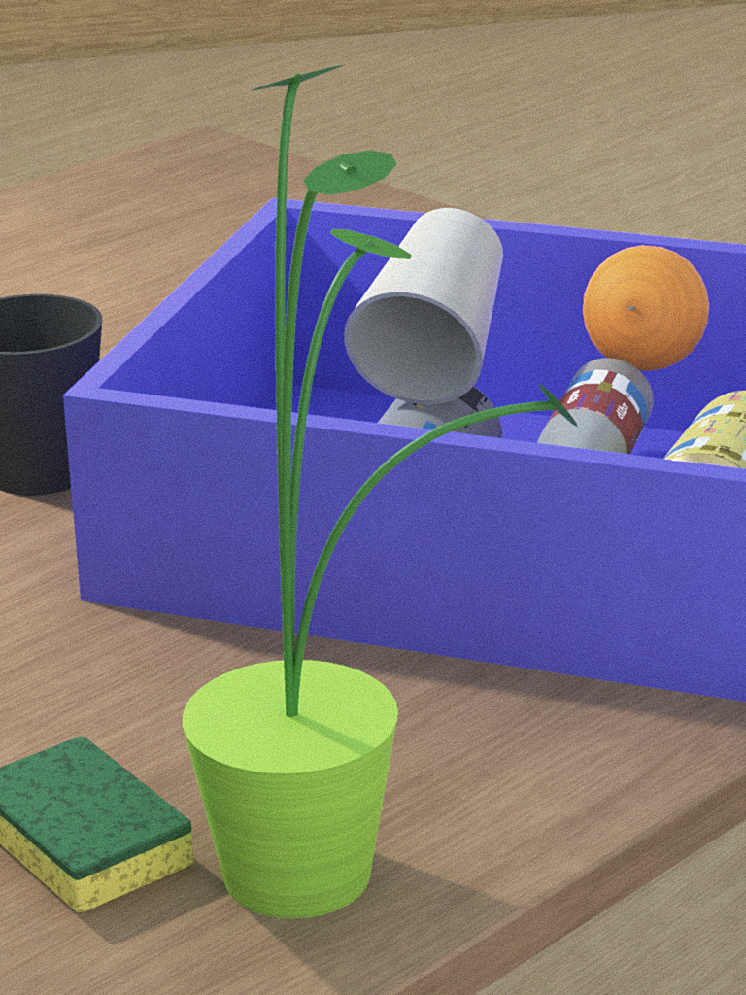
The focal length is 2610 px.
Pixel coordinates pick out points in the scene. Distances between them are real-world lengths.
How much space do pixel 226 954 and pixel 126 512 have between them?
0.315 metres

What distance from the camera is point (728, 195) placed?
390.3 centimetres

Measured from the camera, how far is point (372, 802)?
1115mm

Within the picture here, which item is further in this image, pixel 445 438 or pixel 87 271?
pixel 87 271

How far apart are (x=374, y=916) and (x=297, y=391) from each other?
21.54 inches

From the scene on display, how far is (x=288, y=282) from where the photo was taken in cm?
159.2

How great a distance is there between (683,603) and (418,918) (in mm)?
233

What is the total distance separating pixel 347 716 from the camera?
1118 millimetres

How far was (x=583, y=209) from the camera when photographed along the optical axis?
3867 millimetres

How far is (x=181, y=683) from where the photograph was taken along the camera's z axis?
1.309m

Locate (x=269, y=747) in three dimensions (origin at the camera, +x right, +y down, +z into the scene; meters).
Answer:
(-0.044, 0.105, 1.097)

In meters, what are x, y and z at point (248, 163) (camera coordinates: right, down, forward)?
(-0.096, -0.256, 2.001)

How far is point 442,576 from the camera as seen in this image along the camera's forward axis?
130.7cm

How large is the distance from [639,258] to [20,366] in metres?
0.347

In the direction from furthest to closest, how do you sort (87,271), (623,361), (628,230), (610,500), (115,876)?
(628,230) → (87,271) → (623,361) → (610,500) → (115,876)

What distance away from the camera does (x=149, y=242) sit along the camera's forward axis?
1.857 metres

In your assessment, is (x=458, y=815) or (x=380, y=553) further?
(x=380, y=553)

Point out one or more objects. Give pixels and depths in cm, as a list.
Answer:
- sponge [88,825]: 115.4 cm
